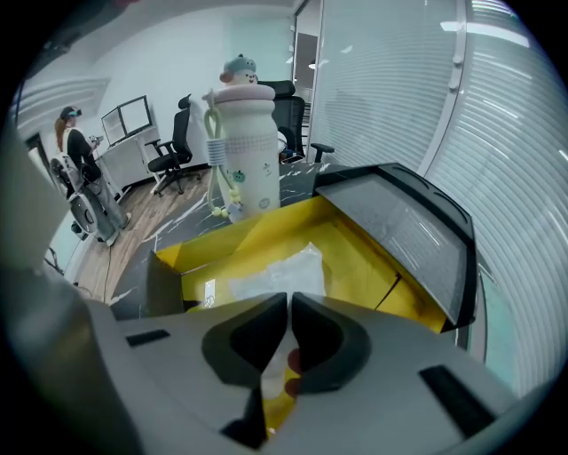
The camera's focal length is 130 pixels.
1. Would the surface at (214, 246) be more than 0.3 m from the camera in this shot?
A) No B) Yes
A) No
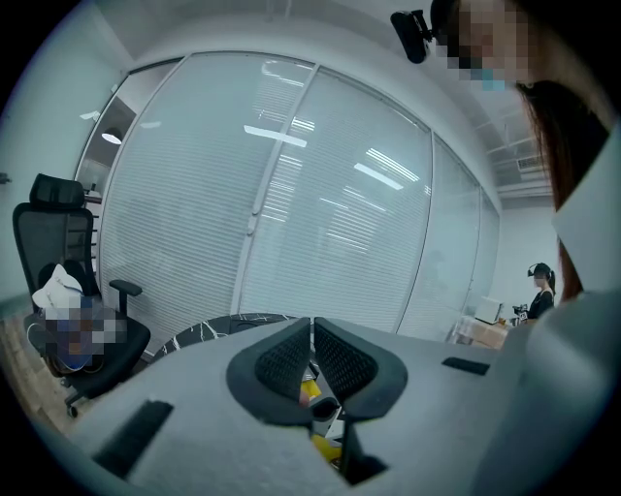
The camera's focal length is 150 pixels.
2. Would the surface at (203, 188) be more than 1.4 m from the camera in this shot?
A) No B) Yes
A) No
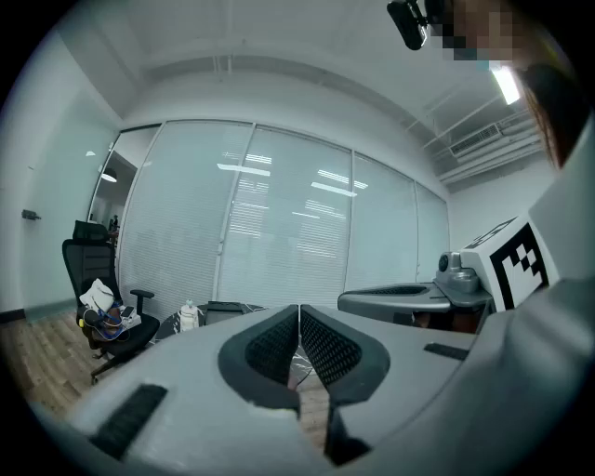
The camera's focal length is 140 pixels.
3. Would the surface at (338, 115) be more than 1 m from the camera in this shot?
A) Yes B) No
A) Yes
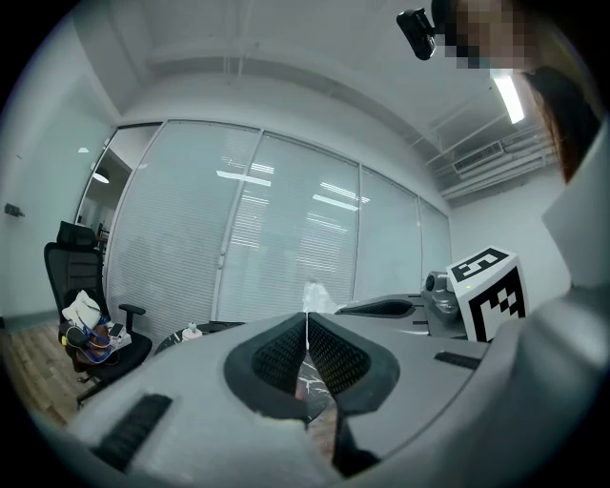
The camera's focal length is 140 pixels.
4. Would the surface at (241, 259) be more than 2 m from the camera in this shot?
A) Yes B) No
B) No
